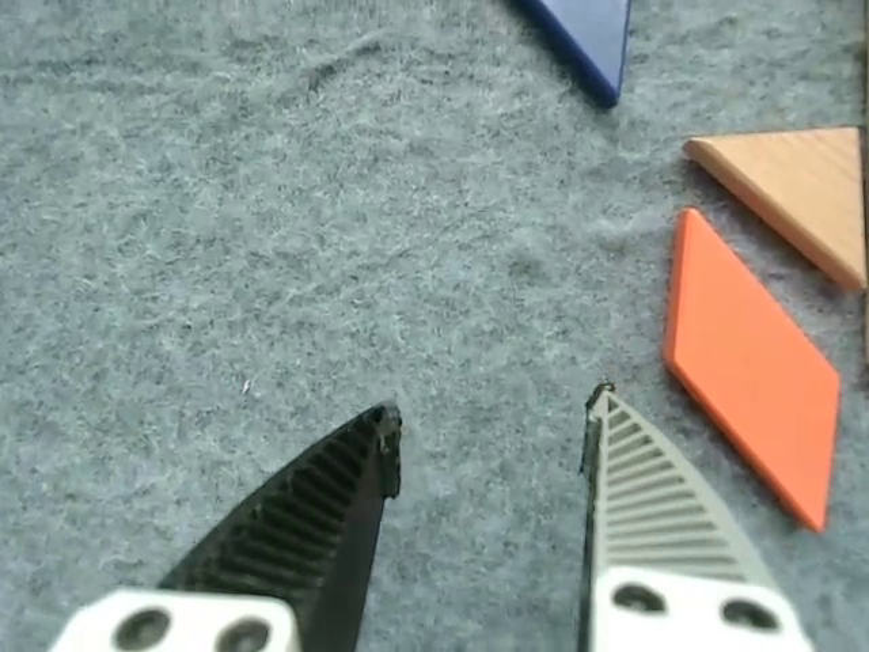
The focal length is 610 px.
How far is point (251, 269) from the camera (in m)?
0.153
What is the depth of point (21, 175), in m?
0.161
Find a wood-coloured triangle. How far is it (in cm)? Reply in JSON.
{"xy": [801, 184], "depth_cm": 13.0}
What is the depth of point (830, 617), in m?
0.138
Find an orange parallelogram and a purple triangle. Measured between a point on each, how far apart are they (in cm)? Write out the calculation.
Orange parallelogram: pixel (750, 361), depth ≈ 13.1 cm
Purple triangle: pixel (587, 42), depth ≈ 13.5 cm
Gap across the image ≈ 7.7 cm
Depth gap = 13.5 - 13.1 = 0.4 cm
Total distance = √(gap across the image² + depth gap²) = √(7.7² + 0.4²) = 7.7 cm
